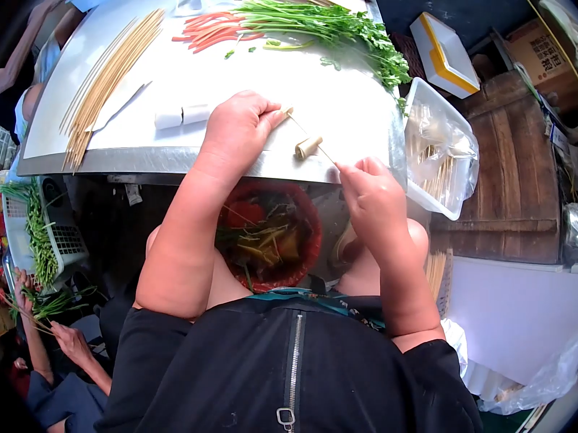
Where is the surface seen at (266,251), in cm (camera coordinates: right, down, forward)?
(-5.9, 9.1, 57.5)

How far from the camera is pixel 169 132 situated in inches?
10.39

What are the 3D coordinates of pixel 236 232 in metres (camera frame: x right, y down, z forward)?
(-0.129, 0.039, 0.532)

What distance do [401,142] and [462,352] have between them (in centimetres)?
78.1

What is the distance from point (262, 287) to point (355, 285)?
0.22 meters

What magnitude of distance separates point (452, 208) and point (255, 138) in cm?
54.5

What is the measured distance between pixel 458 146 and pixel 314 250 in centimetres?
44.7

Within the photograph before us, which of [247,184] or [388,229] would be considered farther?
[247,184]

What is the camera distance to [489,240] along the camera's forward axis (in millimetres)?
593

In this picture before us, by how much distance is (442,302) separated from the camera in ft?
2.10

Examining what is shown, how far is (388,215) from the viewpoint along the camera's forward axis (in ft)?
0.73

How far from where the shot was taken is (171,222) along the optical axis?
219 mm

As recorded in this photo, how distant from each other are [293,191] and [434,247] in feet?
2.52

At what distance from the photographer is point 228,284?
0.36 m

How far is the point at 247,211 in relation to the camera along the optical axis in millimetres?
511

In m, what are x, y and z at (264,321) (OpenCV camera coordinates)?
(-0.032, 0.131, 0.255)

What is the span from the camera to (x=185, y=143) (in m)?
0.27

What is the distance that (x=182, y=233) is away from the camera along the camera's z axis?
0.22 m

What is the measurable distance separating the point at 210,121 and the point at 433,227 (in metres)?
1.02
